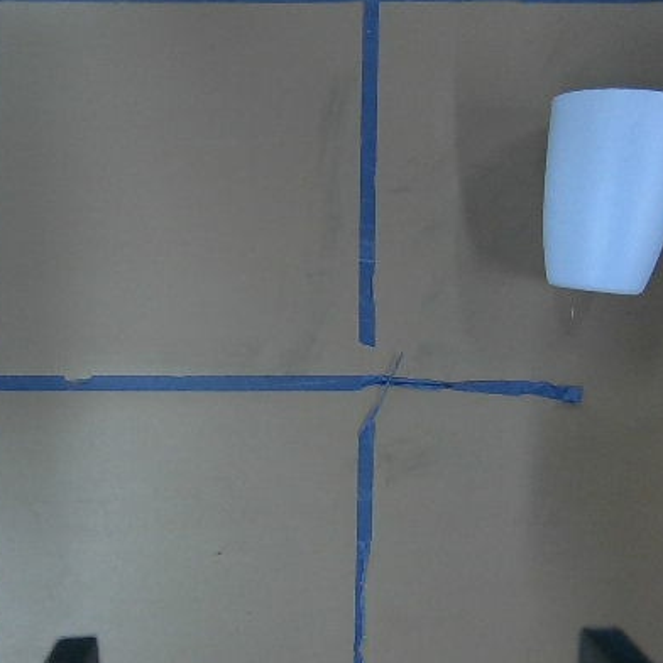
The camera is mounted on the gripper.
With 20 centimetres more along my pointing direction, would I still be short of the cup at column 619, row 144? yes
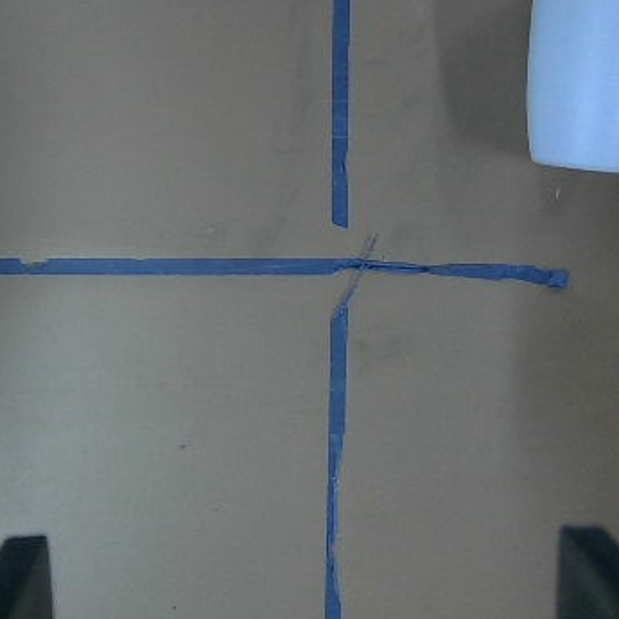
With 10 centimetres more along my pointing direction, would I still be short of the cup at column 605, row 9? yes
